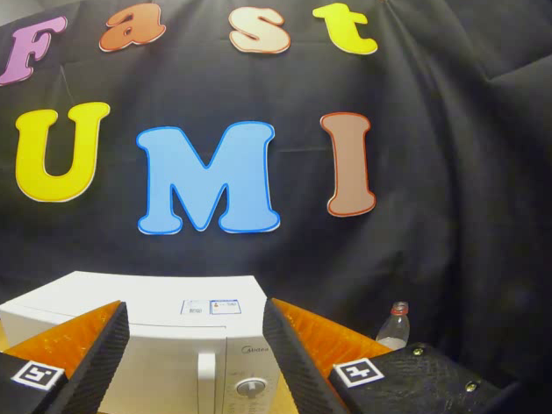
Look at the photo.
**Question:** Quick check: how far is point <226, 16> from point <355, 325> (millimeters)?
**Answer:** About 1032 millimeters

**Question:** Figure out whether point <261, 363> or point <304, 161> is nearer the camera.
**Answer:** Point <261, 363>

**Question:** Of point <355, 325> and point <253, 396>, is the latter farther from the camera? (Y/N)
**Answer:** N

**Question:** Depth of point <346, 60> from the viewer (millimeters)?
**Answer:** About 701 millimeters

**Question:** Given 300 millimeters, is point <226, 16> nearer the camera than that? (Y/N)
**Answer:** N

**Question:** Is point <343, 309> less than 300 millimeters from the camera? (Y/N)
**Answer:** N

